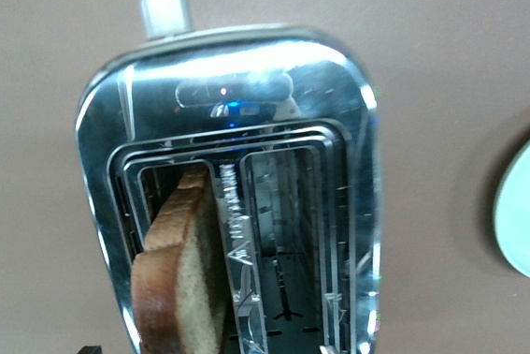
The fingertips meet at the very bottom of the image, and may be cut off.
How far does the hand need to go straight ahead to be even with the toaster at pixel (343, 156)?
Approximately 0.8 in.

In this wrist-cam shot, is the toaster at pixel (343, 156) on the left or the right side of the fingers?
Looks like right.

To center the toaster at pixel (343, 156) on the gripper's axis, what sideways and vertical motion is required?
The gripper should go 2.5 in right and 3.5 in up.

